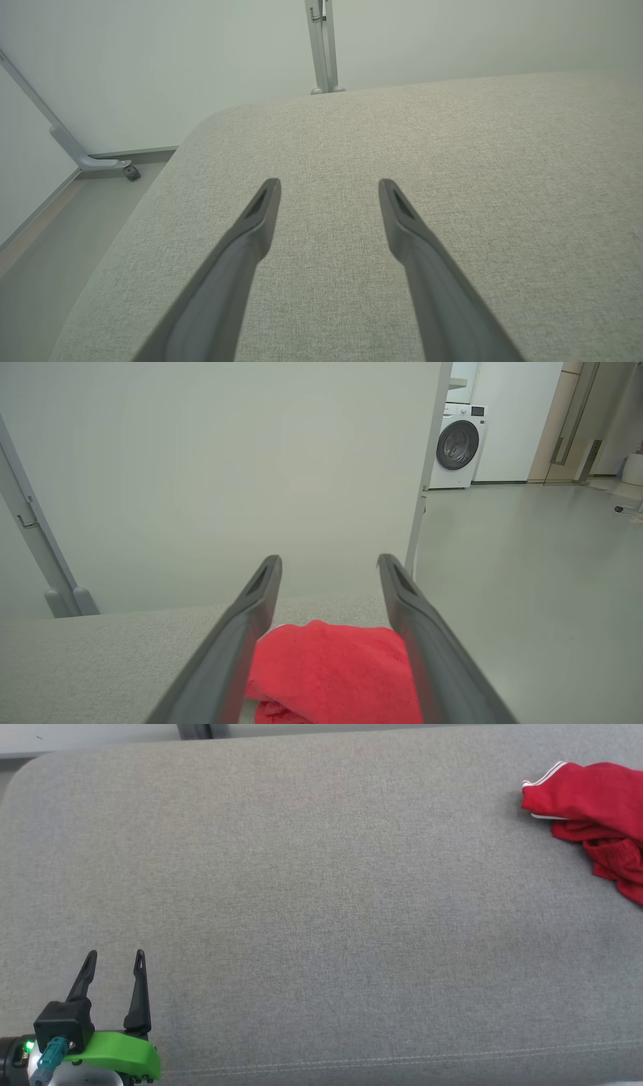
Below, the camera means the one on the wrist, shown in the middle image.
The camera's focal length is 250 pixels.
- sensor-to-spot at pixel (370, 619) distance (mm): 366
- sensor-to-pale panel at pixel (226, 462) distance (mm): 546
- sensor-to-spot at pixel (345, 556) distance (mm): 687
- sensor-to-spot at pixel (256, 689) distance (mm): 215
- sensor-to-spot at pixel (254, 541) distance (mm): 636
